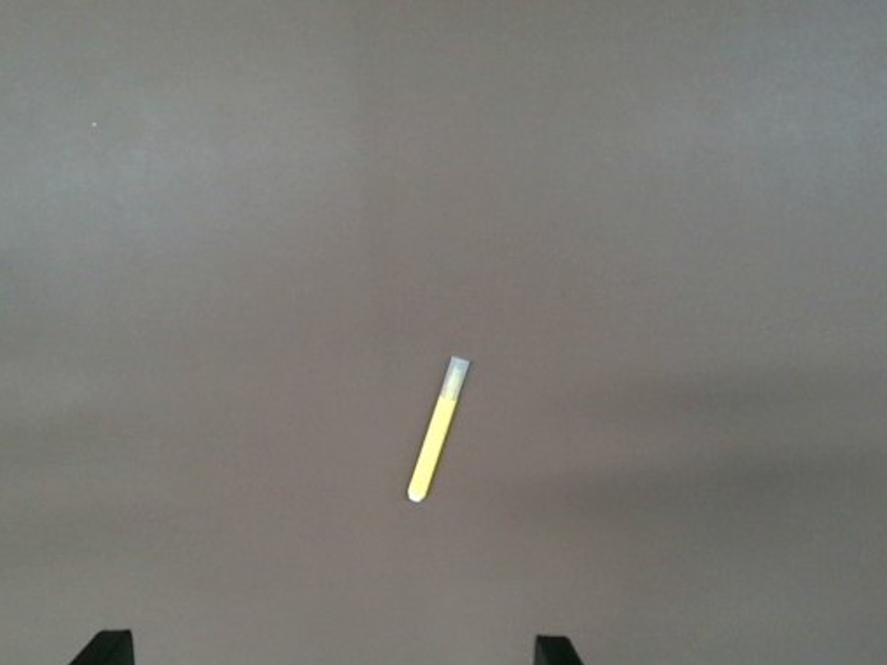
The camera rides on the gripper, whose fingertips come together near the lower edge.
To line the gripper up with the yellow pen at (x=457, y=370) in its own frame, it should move 7.6 cm to the right and 4.0 cm up.
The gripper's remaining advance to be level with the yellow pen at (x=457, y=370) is 42.0 cm.
